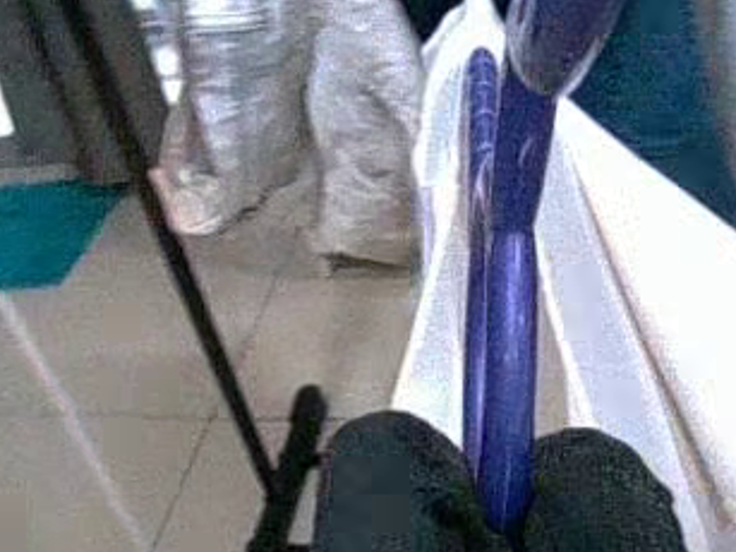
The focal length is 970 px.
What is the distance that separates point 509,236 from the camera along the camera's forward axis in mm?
93

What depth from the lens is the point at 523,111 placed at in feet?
0.279

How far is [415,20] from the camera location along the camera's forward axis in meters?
0.644

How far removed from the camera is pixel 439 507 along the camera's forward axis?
73mm

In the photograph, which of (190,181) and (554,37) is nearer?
(554,37)

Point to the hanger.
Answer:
(487, 284)

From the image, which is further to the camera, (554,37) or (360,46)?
(360,46)

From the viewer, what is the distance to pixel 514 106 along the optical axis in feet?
0.280

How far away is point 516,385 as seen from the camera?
0.089m

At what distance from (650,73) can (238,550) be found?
0.717m

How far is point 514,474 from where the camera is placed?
8.3 centimetres

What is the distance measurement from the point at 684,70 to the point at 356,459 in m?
0.527

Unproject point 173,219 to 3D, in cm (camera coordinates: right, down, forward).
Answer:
(-14.3, -4.0, 72.7)

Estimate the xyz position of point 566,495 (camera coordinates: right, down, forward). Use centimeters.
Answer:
(1.6, 1.8, 7.7)

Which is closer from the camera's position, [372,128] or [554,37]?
[554,37]

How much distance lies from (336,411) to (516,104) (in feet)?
3.683

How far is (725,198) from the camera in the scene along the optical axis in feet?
1.963
